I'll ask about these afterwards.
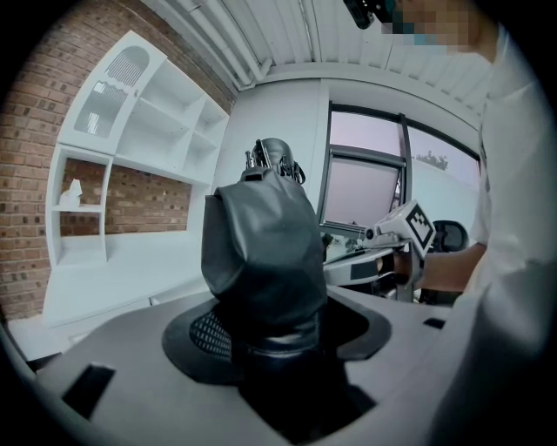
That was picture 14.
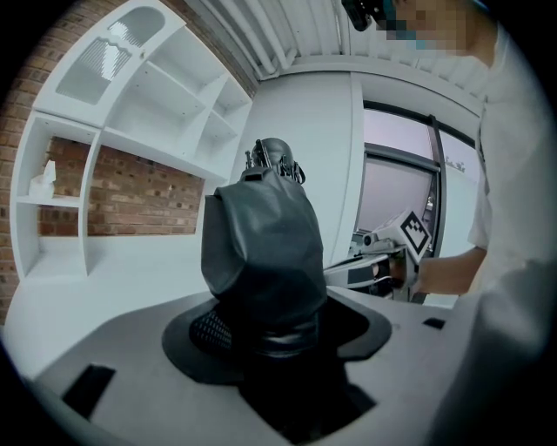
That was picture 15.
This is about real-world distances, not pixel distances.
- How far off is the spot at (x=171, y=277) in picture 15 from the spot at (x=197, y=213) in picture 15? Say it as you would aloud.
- two feet
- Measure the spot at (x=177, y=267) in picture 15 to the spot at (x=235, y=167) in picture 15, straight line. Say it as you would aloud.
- three feet
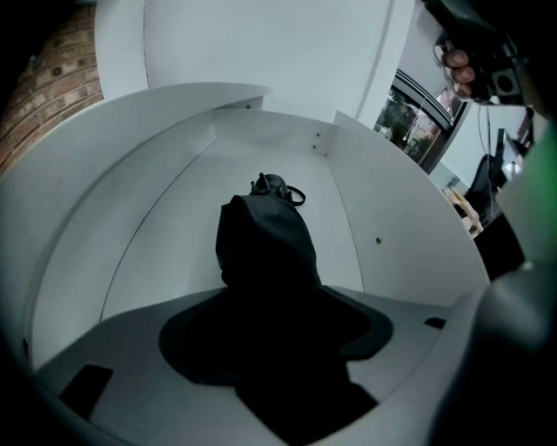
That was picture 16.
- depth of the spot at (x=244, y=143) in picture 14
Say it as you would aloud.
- four feet
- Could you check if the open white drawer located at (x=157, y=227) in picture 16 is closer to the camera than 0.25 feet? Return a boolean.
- false
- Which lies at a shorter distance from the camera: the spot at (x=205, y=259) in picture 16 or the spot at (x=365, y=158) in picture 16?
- the spot at (x=205, y=259) in picture 16
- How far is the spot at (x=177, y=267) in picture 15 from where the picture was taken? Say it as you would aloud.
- two feet
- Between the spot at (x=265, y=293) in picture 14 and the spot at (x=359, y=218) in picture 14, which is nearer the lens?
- the spot at (x=265, y=293) in picture 14
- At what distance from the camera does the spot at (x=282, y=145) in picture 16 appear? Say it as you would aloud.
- one foot
